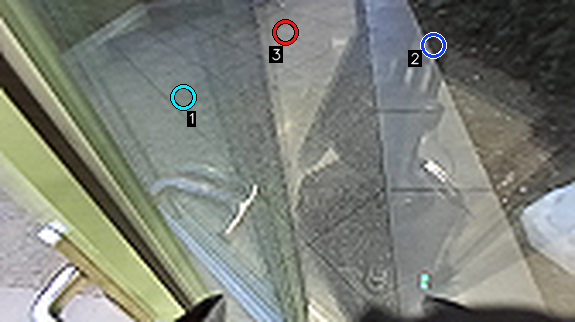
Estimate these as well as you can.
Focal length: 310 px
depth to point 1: 11.5 in
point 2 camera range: 5.8 in
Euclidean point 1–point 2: 8.7 in
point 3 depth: 7.5 in
